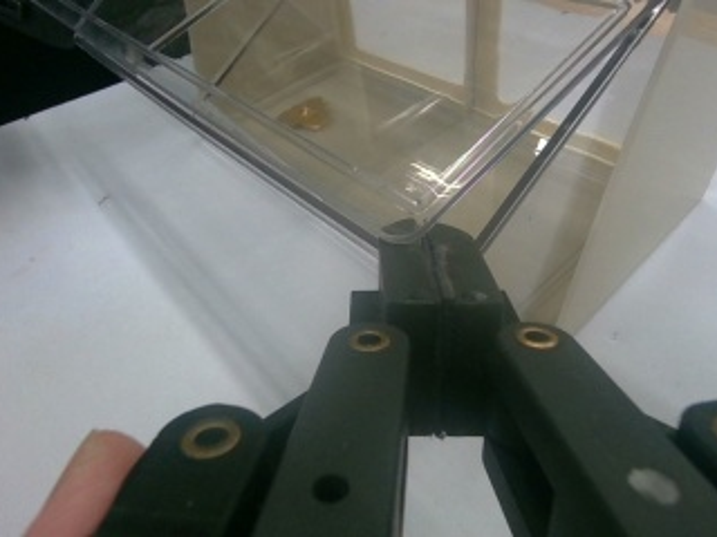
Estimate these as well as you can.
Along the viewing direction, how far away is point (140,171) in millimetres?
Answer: 301 mm
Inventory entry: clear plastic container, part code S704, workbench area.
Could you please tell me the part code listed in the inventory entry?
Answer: The part code listed is S704.
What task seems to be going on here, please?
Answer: Opening or closing a clear plastic drawer
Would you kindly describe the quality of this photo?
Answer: The photo is somewhat soft and grainy, with a few bright glints of reflected light.
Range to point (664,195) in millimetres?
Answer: 169 mm
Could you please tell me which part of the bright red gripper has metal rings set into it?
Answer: The gripper is actually black, and the brass-coloured rings are set into its arms near the joints.
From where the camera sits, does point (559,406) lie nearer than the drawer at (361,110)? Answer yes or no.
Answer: yes
